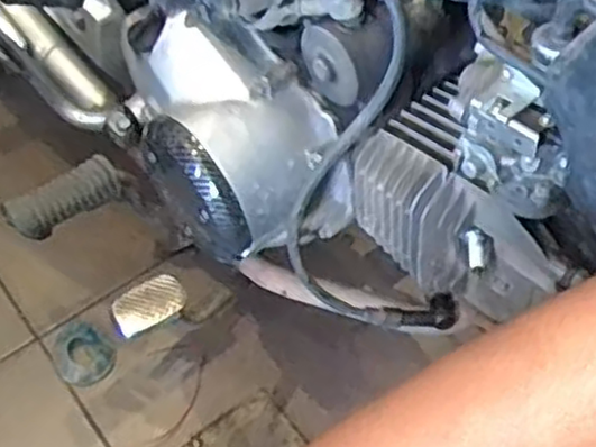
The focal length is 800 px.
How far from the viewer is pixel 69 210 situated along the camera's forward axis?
618 mm

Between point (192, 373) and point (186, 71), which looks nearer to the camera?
point (186, 71)

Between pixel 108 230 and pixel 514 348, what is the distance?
776 millimetres

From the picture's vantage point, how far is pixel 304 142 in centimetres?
58.4

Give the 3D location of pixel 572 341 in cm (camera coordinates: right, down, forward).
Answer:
(7.7, 3.3, 22.7)

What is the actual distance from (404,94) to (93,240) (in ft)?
1.668

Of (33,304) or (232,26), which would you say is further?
(33,304)

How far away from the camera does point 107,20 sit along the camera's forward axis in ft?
2.208

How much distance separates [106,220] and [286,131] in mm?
446

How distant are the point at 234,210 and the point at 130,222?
0.436m

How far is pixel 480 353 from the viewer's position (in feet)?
0.813

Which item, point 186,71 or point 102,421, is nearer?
point 186,71

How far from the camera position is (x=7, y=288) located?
904 millimetres

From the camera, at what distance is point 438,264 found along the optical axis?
1.919 feet

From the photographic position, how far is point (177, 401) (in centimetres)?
85.7

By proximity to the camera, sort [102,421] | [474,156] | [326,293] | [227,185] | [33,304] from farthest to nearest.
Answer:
[33,304]
[102,421]
[326,293]
[227,185]
[474,156]

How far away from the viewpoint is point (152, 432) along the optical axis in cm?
84.0

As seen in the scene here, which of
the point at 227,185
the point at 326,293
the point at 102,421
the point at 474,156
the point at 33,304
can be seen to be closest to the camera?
the point at 474,156

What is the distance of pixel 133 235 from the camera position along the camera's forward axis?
3.208 ft

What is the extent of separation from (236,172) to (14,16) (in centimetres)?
28.4

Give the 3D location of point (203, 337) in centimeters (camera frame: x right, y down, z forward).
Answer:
(-10.6, 12.8, 90.1)

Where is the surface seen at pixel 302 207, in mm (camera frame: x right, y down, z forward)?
(3, -12, 579)

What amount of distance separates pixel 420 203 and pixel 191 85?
0.206 metres
